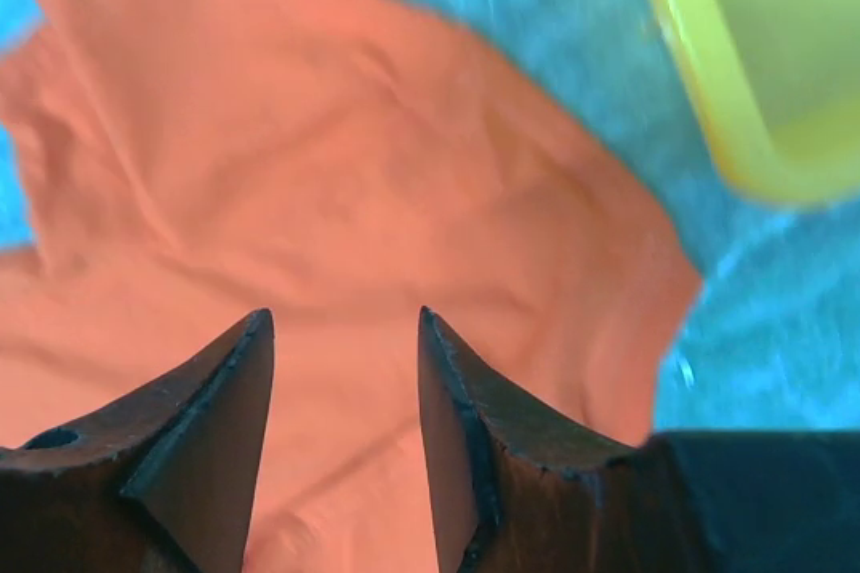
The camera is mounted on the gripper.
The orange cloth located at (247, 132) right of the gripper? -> No
